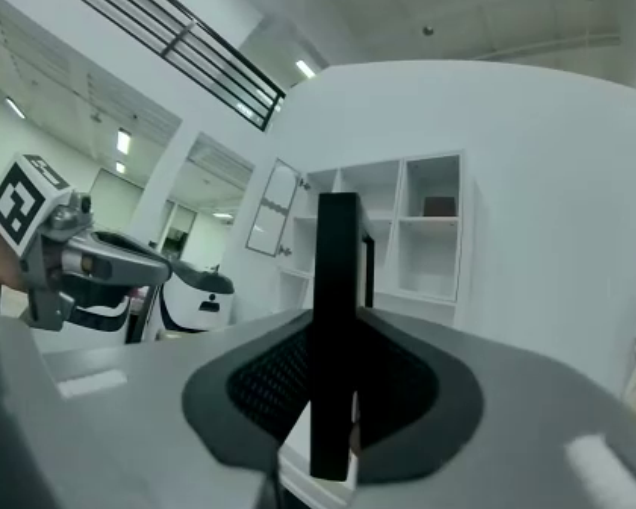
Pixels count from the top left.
Query: Is point (494, 37) set back farther from the camera than point (265, 302)? (Y/N)
Result: Y
Query: Tell me the distance between the camera and point (271, 117). Use metres. Tell me briefly.
Result: Around 2.86 meters.
Query: For the log: distance between point (271, 117) and point (300, 302)? Use metres. Tell me briefly.
Result: Around 2.64 meters.
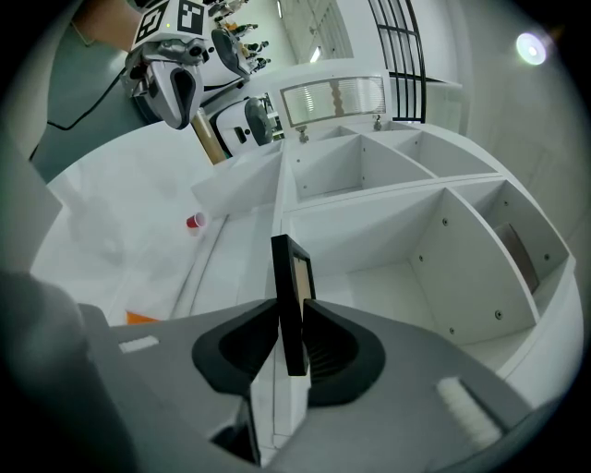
Query: Is point (320, 309) set back farther from the camera than point (213, 212)? (Y/N)
Result: N
Query: Tell me the distance between the camera and point (223, 214). Use metres. Tell me briefly.
Result: Around 0.76 meters.
Query: For the log: distance between point (213, 212) and point (223, 214)? Use metres. Tell me briefly.
Result: Around 0.06 meters.
